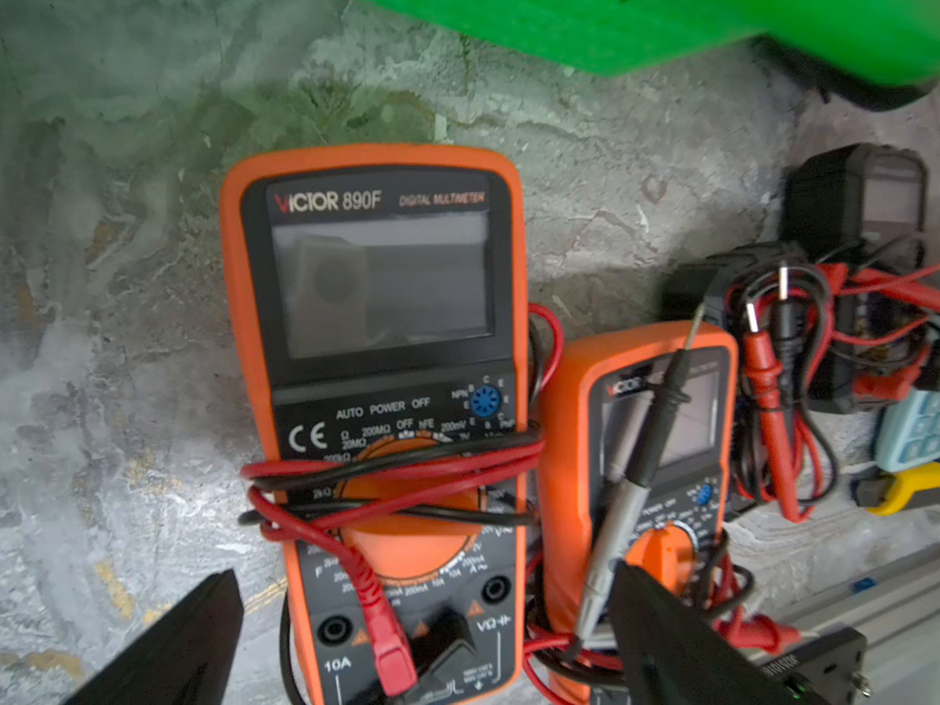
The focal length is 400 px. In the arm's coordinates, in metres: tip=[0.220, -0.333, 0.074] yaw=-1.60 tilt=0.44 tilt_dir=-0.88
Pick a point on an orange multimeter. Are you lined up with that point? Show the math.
Orange multimeter: at (376, 365)
Where the gripper would land: (405, 542)
Gap right in the picture ≈ -0.005 m
Gap up in the picture ≈ 0.046 m
Picture right, in the arm's axes = (cos(yaw), sin(yaw)) = (cos(-1.60), sin(-1.60)) = (-0.029, -1.000)
Picture up, in the arm's axes = (-sin(yaw), cos(yaw)) = (1.000, -0.029)
Move = gap right × picture right + gap up × picture up = -0.005 × (-0.029, -1.000) + 0.046 × (1.000, -0.029) = (0.046, 0.004) m
New position = tip + move = (0.220, -0.333) + (0.046, 0.004) = (0.266, -0.329) m
Distance to move = √(0.046² + 0.004²) = 0.046 m
Lined up (within 0.02 m)? 0.046 ≥ 0.02, so no
